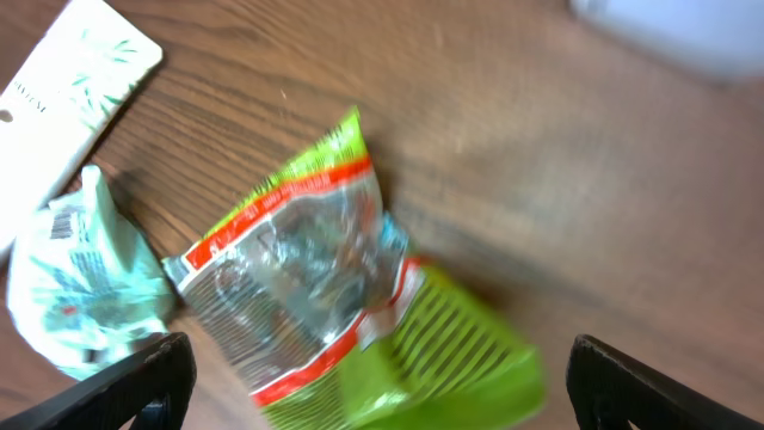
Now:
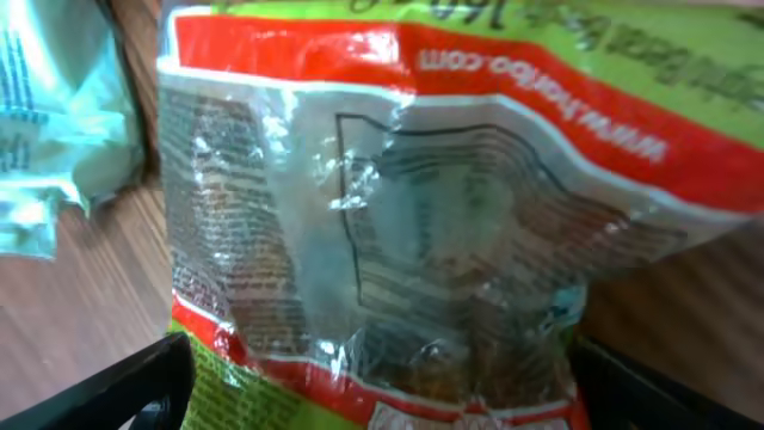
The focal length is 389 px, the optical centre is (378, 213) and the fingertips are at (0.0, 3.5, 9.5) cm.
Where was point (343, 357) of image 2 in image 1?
[337, 327]
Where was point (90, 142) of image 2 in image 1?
[147, 299]
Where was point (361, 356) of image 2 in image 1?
[342, 318]
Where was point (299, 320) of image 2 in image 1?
[308, 331]
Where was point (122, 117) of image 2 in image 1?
[160, 279]
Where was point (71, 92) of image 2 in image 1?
[128, 274]
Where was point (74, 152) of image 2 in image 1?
[142, 306]
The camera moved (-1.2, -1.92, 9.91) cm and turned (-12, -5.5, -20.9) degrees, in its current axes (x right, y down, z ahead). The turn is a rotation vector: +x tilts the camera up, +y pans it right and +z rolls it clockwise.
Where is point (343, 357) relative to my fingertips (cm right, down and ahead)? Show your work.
In image 1: (337, 327)
Lens distortion: small
Without the rotation = (337, 327) rotated by (12, 5.5, 20.9) degrees = (353, 229)
Parallax in y = 229 - 357 = -128 px
Pixels from centre = 229 - 213 = 16 px
Depth = (focal length * move down - pixels from centre * move ahead) / parallax = (389 * (-1.92) - 16 * 9.91) / (-128) = (-746.88 - 158.56) / (-128) = -905.44 / (-128) = 7.1 cm
Right of the camera = (x - centre x) * depth / focal length = (343 - 378) * 7.1 / 389 = -0.6 cm
Down from the camera = (y - centre y) * depth / focal length = (357 - 213) * 7.1 / 389 = 2.6 cm
From the fingertips = (right, down, depth) - fingertips = (-0.6, 2.6, 7.1) - (0.0, 3.5, 9.5) = (-0.6, -0.9, -2.4) cm
Between the fingers? maybe
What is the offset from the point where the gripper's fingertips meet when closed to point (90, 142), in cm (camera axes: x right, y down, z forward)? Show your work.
In image 1: (147, 299)
Lens distortion: small
Without the rotation = (147, 299) rotated by (12, 5.5, 20.9) degrees = (195, 139)
Parallax in x = 195 - 90 = 105 px
Pixels from centre = 195 - 378 = -183 px
Depth = (focal length * move right - pixels from centre * move ahead) / parallax = (389 * (-1.2) - (-183) * 9.91) / 105 = (-466.8 - (-1813.53)) / 105 = 1346.73 / 105 = 12.8 cm
Right of the camera = (x - centre x) * depth / focal length = (90 - 378) * 12.8 / 389 = -9.5 cm
Down from the camera = (y - centre y) * depth / focal length = (142 - 213) * 12.8 / 389 = -2.3 cm
From the fingertips = (right, down, depth) - fingertips = (-9.5, -2.3, 12.8) - (0.0, 3.5, 9.5) = (-9.5, -5.8, 3.3) cm
Between the fingers? no
